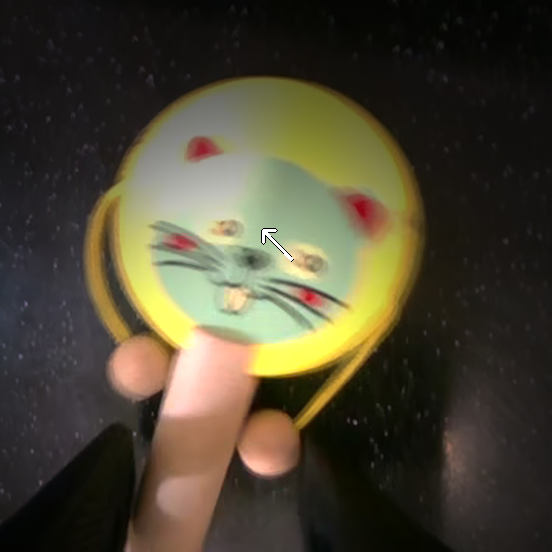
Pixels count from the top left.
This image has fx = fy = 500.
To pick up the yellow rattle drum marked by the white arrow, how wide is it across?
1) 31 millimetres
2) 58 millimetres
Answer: 2
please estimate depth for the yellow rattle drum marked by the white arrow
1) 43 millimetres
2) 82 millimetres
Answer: 2
